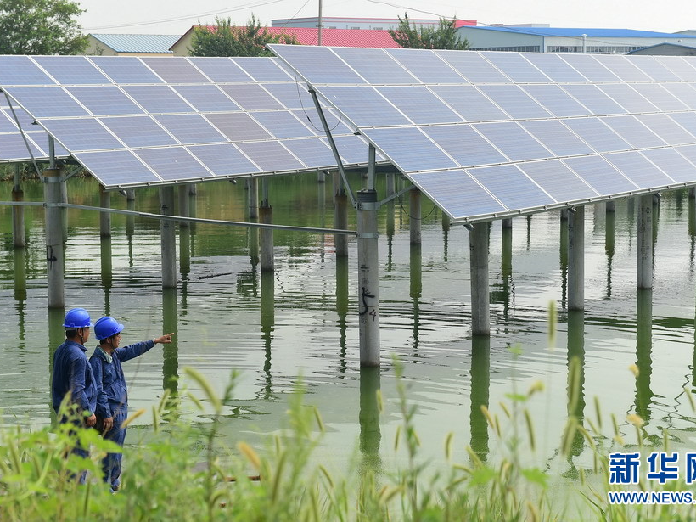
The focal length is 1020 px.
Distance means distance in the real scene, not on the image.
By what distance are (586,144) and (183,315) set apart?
28.2ft

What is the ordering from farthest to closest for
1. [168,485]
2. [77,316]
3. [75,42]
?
1. [75,42]
2. [77,316]
3. [168,485]

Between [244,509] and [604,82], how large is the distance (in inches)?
870

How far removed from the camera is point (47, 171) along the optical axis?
18.9 m

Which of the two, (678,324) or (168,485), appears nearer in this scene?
(168,485)

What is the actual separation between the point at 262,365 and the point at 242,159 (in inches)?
247

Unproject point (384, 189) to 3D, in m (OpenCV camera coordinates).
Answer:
(1.60, -3.09, 44.34)

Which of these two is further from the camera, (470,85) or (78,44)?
(78,44)

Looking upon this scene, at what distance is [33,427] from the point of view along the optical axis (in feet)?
41.4

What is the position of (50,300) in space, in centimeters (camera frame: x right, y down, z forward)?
(-567, 74, 1955)

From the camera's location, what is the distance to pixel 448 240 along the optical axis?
29.6 m

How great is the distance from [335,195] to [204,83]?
4216 millimetres

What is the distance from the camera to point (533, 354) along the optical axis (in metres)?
16.8

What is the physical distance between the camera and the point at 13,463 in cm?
508

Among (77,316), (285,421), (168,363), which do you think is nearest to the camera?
(77,316)

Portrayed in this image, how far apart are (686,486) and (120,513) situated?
13.2 ft

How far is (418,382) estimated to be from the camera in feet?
49.9

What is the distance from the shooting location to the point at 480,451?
1232 cm

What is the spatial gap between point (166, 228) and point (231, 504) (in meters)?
16.5

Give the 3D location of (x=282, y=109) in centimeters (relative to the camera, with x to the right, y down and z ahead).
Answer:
(-159, -368, 2482)

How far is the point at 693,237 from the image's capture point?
29420 mm

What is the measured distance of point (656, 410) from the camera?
13.7 meters

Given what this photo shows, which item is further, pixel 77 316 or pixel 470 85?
pixel 470 85
